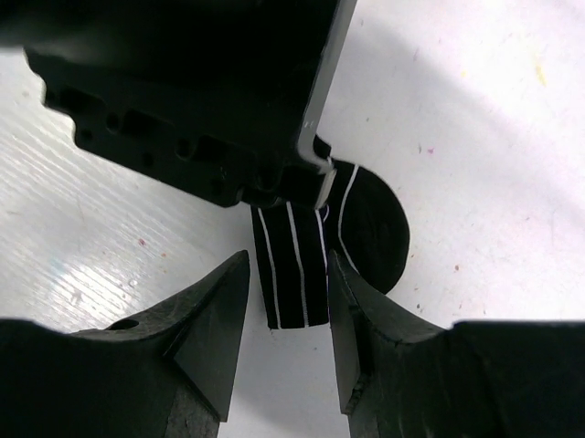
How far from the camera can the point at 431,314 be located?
195mm

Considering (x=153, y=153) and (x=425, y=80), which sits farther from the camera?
(x=425, y=80)

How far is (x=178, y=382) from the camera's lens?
6.9 centimetres

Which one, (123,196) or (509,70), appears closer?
(123,196)

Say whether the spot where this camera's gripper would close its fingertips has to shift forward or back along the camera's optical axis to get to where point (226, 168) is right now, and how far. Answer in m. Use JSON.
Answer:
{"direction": "back", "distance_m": 0.068}

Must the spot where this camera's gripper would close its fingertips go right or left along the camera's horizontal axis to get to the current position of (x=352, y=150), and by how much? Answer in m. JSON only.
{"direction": "right", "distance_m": 0.033}

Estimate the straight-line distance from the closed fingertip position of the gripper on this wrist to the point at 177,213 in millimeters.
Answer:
61

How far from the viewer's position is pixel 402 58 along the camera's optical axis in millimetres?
205

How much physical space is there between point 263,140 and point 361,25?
0.539 feet

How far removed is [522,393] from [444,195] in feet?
0.610

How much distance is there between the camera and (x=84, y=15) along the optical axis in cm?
4.3

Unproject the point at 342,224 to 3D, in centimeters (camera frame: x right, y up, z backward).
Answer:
(2.2, -0.4, -18.5)

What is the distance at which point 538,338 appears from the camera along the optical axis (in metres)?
0.033

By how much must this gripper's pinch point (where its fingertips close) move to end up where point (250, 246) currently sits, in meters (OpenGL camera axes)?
(-0.019, 0.004, -0.028)

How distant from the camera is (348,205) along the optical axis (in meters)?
0.186

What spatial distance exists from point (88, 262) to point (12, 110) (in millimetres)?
77

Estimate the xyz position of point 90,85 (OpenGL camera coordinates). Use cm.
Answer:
(-4.9, 3.1, -8.3)

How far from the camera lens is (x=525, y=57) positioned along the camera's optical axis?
8.79 inches

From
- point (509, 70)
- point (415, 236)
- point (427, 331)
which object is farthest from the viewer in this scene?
point (509, 70)

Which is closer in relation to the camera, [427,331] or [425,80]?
[427,331]

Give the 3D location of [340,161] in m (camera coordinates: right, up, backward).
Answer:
(0.021, 0.029, -0.188)

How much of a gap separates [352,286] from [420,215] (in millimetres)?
109

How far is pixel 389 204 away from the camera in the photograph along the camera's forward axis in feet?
0.631

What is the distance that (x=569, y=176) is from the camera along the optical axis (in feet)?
0.728

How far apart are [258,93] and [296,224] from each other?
0.362ft

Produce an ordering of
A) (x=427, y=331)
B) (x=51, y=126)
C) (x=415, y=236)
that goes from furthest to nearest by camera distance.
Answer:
(x=415, y=236), (x=51, y=126), (x=427, y=331)

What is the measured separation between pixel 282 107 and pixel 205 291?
5.7 centimetres
